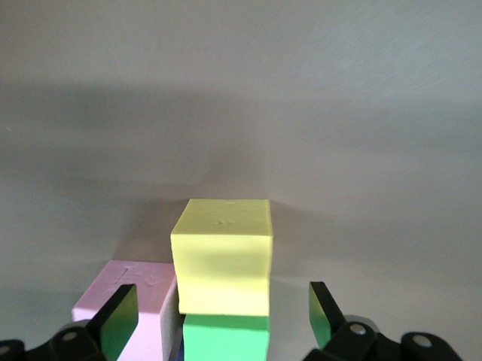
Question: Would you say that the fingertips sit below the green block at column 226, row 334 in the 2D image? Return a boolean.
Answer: False.

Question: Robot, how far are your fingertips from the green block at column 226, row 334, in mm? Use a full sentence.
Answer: The distance from the fingertips to the green block at column 226, row 334 is 46 mm.

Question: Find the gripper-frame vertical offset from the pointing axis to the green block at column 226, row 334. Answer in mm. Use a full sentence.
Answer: The up/down move of the end effector in its own frame that lines it up with the green block at column 226, row 334 is 42 mm down.

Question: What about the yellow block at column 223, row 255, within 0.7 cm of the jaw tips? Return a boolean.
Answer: false

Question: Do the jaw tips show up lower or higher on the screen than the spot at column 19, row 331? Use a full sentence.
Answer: In the frame, the jaw tips appear higher than the spot at column 19, row 331.

